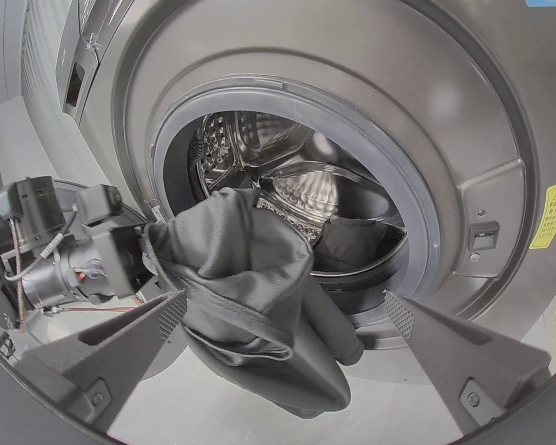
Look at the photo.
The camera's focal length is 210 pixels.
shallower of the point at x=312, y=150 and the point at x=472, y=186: The point at x=472, y=186.
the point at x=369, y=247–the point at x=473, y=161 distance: 28.7 cm.
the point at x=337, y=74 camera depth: 9.6 cm.
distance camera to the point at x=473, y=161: 9.1 cm.
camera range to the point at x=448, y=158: 9.9 cm.
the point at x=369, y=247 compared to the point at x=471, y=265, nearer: The point at x=471, y=265.
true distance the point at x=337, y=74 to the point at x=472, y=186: 10.6 cm.
